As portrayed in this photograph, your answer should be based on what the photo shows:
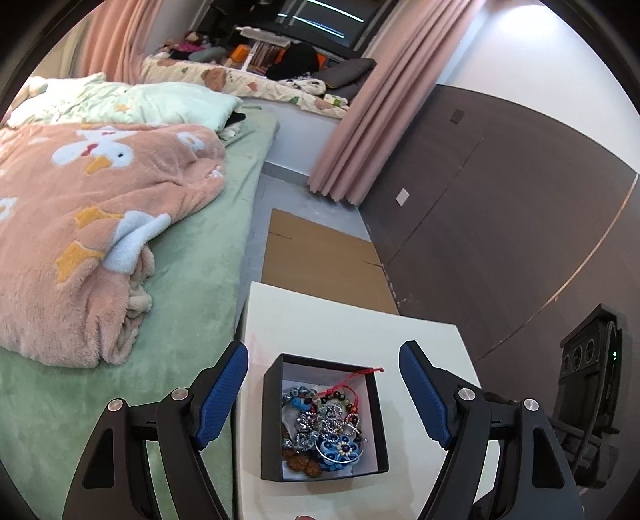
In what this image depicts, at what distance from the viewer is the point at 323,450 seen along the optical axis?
184 millimetres

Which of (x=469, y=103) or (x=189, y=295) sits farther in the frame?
(x=469, y=103)

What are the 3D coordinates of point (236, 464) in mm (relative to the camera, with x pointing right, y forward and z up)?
(-79, 171, -172)

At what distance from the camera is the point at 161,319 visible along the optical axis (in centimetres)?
23.0

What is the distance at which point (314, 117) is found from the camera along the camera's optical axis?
135.8 centimetres

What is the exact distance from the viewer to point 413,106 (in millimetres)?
1204

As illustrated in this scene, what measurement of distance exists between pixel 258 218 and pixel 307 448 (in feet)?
3.862

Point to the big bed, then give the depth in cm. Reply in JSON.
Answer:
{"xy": [192, 280], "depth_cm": 28.7}

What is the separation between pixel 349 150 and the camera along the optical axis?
1397 mm

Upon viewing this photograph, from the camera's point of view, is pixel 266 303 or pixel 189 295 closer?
pixel 189 295

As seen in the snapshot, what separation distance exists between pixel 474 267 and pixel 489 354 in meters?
0.338

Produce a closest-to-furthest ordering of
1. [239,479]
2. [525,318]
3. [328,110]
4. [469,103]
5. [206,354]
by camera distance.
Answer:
[239,479], [206,354], [525,318], [469,103], [328,110]

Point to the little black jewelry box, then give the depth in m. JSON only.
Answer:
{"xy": [324, 416], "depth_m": 0.210}

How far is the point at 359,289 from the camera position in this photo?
3.854 ft

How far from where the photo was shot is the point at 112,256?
19.4cm

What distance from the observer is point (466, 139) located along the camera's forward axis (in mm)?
928

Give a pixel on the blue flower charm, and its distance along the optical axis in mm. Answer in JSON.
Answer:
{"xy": [340, 448], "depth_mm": 185}

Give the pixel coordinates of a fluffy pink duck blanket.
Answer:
(92, 224)

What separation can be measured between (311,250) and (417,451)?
1.056m

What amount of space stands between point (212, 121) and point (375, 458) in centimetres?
79.2

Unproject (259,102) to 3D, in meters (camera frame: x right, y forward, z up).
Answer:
(-0.393, 1.228, 1.105)
